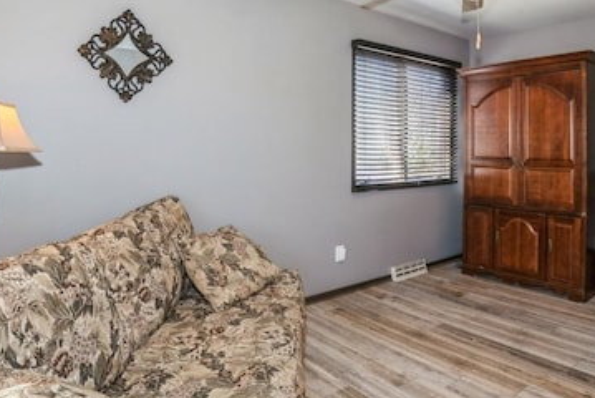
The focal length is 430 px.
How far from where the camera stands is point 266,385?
1593 millimetres

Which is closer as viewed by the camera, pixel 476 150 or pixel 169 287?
pixel 169 287

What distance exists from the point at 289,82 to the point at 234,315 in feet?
6.05

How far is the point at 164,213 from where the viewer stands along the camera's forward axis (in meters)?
2.47

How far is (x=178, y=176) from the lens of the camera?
9.44 feet

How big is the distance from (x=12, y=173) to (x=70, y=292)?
3.75 feet

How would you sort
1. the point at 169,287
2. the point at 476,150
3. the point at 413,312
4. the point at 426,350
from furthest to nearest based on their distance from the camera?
the point at 476,150
the point at 413,312
the point at 426,350
the point at 169,287

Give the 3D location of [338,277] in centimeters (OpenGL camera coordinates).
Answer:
(37, -66, -379)

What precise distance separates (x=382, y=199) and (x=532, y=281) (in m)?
1.48

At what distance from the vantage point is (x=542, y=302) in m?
3.50

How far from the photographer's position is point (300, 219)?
3.48m

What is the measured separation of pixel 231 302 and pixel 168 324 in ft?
1.06

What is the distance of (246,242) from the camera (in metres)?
2.67

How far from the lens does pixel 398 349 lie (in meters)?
2.79

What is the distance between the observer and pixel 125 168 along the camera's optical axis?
268 centimetres

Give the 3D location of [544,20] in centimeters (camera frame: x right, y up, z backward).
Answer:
(241, 174, -391)

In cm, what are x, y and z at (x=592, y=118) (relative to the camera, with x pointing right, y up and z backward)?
(248, 68, -342)

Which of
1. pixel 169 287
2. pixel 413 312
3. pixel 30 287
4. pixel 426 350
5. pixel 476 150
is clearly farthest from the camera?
pixel 476 150

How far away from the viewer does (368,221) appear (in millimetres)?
3934

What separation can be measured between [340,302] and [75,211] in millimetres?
2081

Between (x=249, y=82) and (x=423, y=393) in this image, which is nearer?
(x=423, y=393)

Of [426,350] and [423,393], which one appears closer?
[423,393]

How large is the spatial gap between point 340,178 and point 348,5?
1.49 meters
